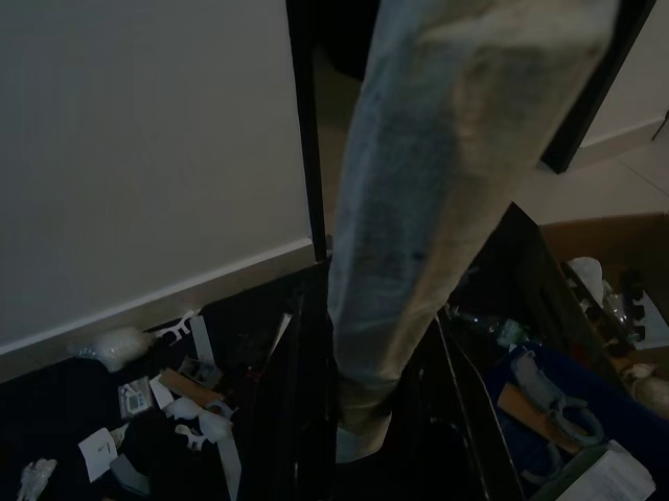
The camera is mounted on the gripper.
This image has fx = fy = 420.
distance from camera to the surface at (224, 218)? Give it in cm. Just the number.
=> 60.7
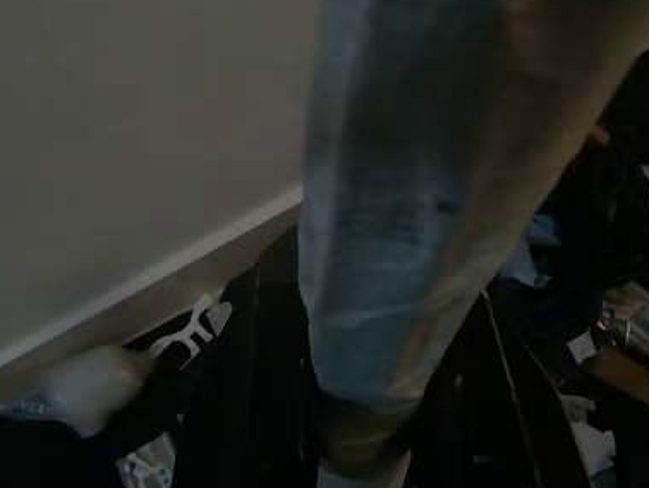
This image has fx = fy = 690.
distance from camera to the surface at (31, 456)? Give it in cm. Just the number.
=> 54.5
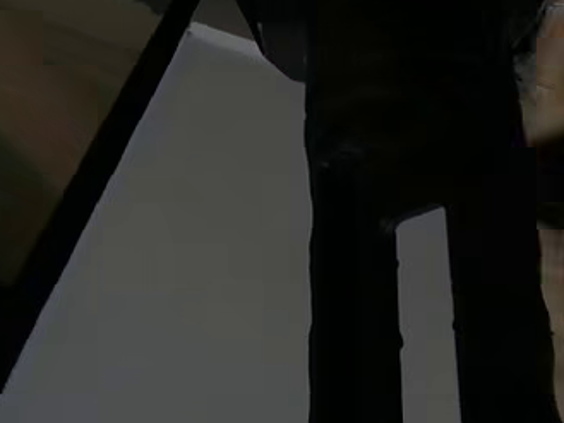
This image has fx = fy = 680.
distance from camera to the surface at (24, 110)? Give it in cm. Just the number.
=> 81.0
